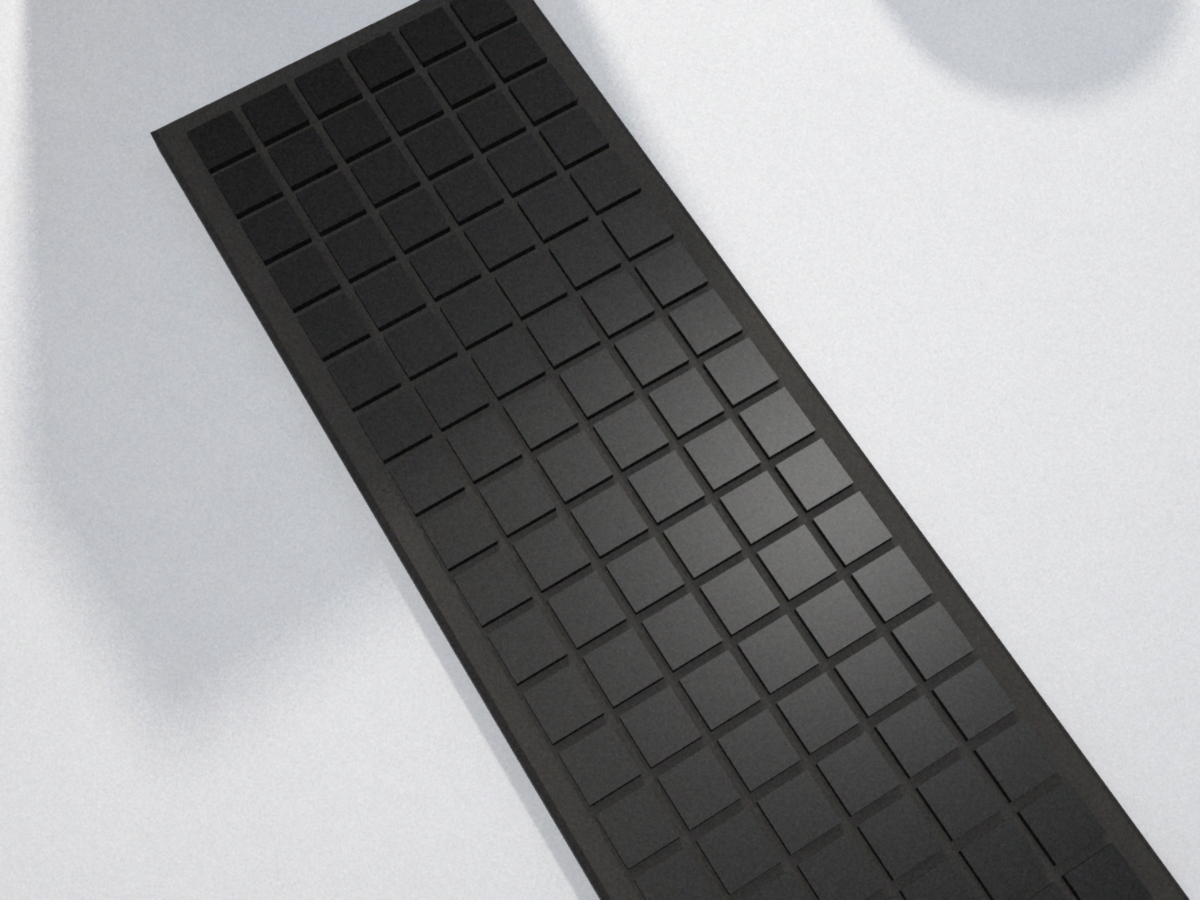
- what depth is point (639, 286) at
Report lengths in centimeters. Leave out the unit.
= 45.3
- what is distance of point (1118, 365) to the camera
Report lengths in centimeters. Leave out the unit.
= 45.8
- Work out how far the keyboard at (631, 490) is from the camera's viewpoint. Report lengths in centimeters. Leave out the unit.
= 42.9
